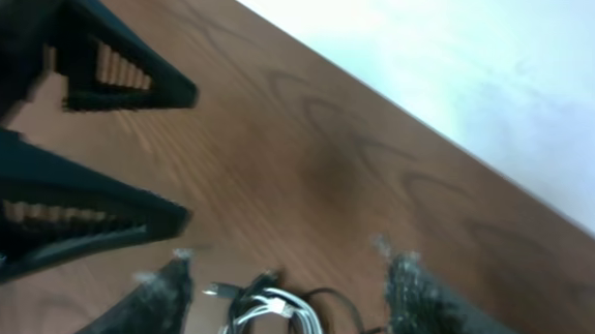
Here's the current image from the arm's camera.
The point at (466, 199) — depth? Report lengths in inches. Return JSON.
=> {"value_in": 19.5}
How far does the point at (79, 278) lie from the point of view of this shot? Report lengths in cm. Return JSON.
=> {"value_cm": 41.7}
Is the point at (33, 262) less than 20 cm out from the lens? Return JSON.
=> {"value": true}
